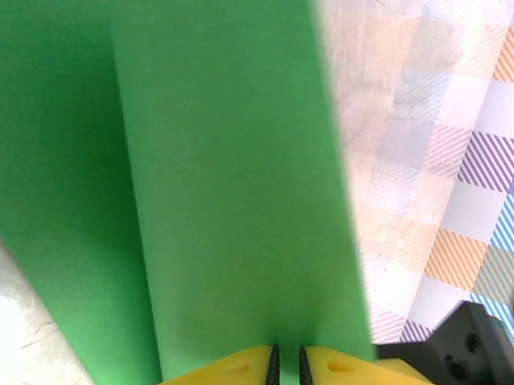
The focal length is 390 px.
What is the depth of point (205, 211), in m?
0.08
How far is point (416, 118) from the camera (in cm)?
32.5
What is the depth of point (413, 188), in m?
0.40
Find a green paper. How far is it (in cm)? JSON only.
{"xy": [233, 144], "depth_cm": 7.4}
